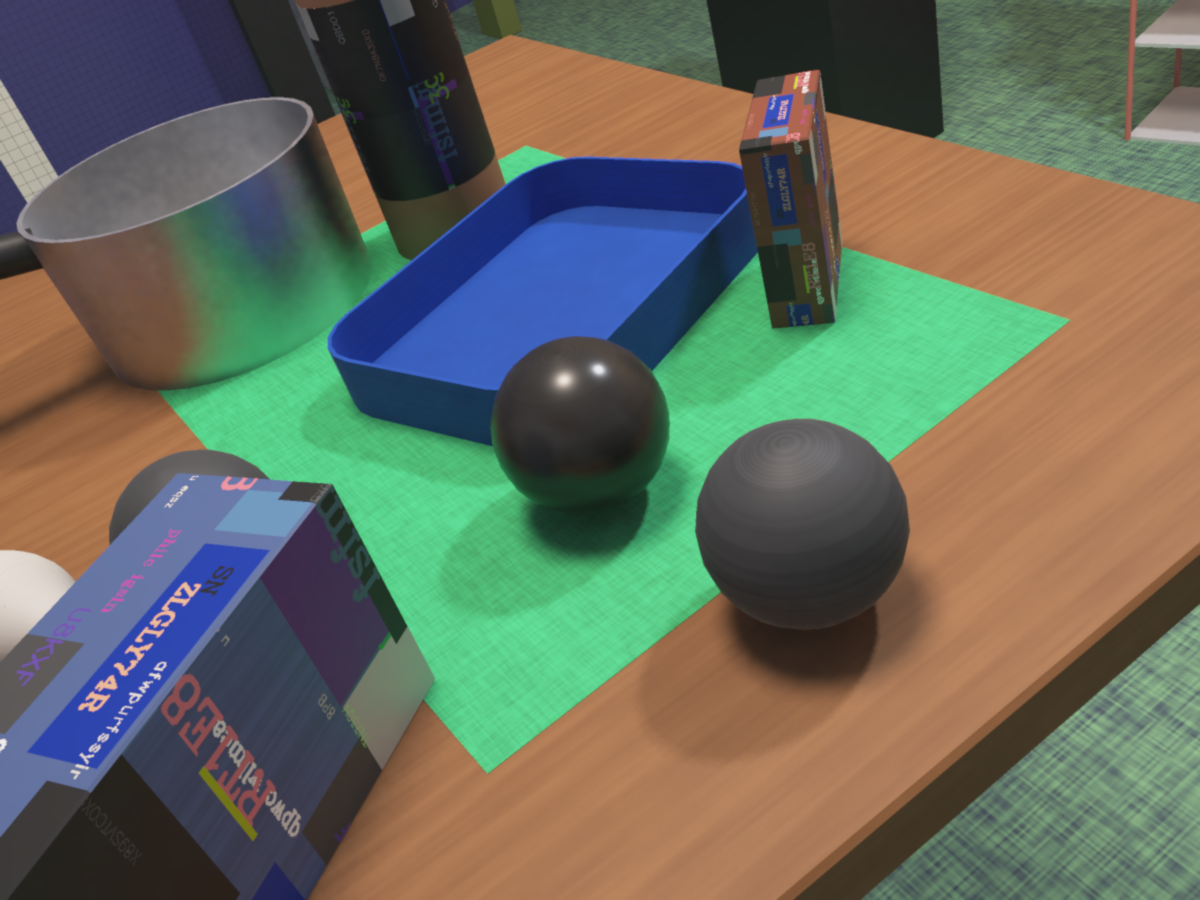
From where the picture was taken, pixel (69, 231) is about 637mm away.
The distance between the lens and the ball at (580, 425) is 381mm.
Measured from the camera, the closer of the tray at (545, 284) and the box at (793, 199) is the box.
